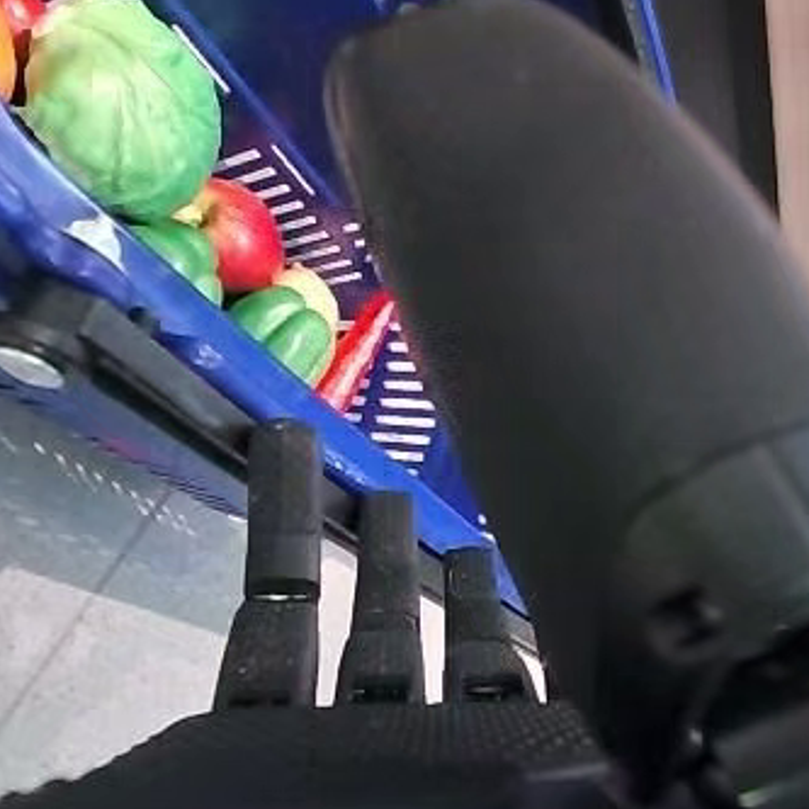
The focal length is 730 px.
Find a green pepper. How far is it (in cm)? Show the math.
Pixel: (280, 321)
Edge pixels: (254, 294), (326, 367)
Size in pixels = √((326 − 254)² + (367 − 294)²) = 103 px
True size ≈ 6.4 cm
Distance from the camera = focal length × true size / size in pixels = 730 × 6.4 / 103 = 45.4 cm
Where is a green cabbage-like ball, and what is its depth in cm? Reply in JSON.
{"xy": [117, 95], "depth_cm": 34.6}
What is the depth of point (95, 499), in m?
0.493
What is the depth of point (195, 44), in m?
0.397
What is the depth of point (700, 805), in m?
0.061
